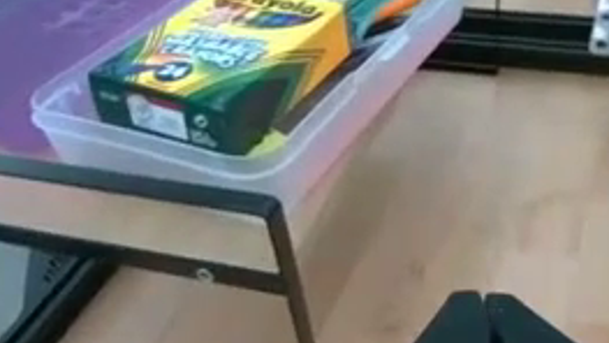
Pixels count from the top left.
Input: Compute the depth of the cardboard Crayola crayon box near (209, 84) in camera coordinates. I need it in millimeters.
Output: Approximately 305 mm
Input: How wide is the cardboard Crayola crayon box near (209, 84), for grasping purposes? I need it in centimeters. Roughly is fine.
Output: Approximately 11 cm
